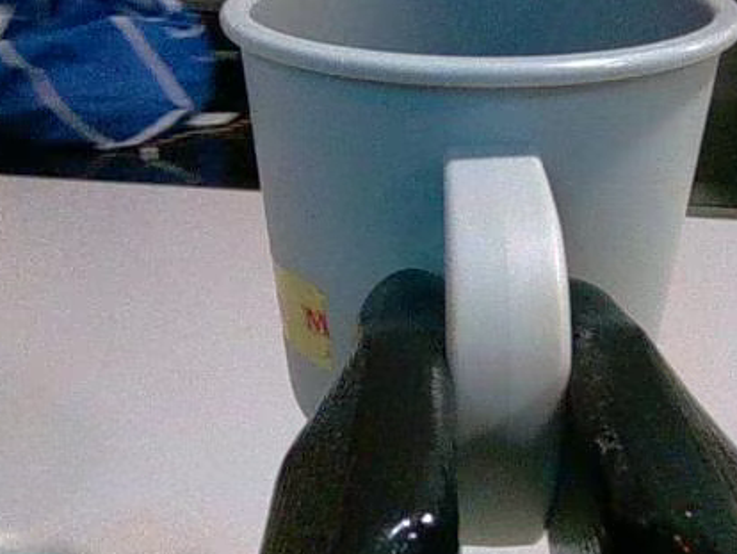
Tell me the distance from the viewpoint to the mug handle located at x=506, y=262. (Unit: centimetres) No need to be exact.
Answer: 7 centimetres from the camera.
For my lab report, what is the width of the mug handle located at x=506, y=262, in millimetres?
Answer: Close to 12 millimetres.
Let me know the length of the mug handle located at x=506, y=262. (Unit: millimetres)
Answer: That's around 46 millimetres.
